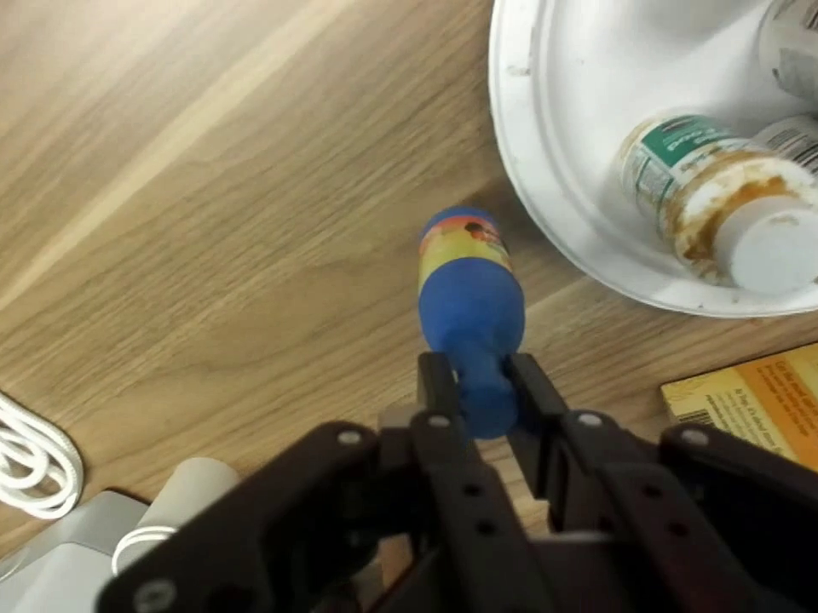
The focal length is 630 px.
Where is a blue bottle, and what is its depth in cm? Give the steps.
Pixel: (470, 290)
Edge pixels: (421, 322), (524, 322)
Apparent size = 524 − 421 = 103 px
Real size ≈ 3.1 cm
Distance from the camera = focal length × real size / apparent size = 630 × 3.1 / 103 = 19.0 cm
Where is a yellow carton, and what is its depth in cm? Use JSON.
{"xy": [811, 401], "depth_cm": 26.0}
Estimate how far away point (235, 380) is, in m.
0.337
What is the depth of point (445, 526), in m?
0.089
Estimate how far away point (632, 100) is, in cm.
24.3
